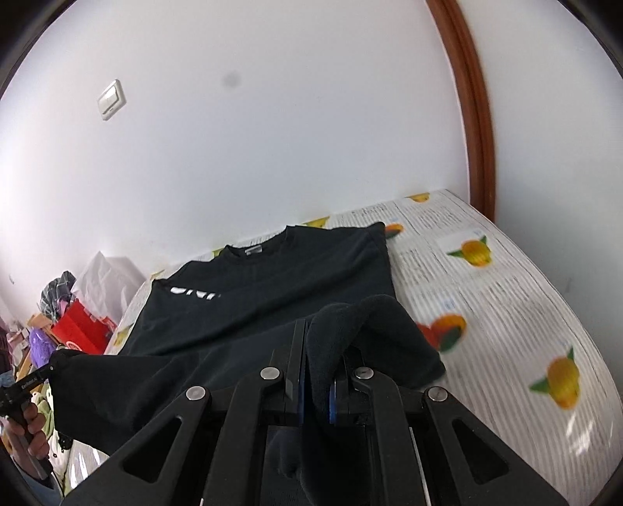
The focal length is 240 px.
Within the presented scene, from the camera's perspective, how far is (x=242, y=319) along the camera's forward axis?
32.0 cm

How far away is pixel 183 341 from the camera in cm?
31.1

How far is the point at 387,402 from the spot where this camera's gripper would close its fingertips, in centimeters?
7.0

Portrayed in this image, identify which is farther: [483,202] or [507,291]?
[483,202]

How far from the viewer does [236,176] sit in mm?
488

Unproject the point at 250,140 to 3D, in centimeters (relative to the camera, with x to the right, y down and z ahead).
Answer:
(-13.9, -26.3, 44.4)

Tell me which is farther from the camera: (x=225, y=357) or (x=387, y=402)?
(x=225, y=357)

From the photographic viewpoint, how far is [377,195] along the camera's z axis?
52.7 cm

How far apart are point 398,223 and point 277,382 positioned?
42.9 centimetres

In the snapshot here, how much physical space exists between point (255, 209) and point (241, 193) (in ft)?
0.164

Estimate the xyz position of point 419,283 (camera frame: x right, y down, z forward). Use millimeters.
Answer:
(144, 25, 316)

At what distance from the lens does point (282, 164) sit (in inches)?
18.88

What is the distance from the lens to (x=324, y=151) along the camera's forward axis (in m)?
0.469

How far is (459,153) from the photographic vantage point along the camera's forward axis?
0.463 m

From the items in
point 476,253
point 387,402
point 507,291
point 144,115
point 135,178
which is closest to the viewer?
point 387,402

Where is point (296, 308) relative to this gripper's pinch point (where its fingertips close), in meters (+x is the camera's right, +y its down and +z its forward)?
(-0.028, 0.021, 0.188)

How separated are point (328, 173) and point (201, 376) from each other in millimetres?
449

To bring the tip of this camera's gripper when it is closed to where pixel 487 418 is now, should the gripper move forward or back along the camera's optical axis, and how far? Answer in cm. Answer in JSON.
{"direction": "forward", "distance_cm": 2.1}

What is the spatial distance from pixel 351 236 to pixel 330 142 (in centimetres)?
21.4

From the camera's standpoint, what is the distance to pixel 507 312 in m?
0.226

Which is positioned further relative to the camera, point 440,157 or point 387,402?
point 440,157

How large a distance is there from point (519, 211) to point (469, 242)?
0.702 feet

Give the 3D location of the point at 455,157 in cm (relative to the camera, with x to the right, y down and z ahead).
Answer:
(33.5, -26.1, 46.9)

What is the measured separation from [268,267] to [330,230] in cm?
13.9

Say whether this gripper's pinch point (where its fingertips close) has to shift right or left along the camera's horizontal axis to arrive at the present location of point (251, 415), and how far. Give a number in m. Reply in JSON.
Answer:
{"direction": "left", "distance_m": 0.019}

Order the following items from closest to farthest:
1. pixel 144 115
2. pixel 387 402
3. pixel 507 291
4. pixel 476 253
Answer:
pixel 387 402, pixel 507 291, pixel 476 253, pixel 144 115

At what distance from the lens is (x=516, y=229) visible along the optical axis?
411mm
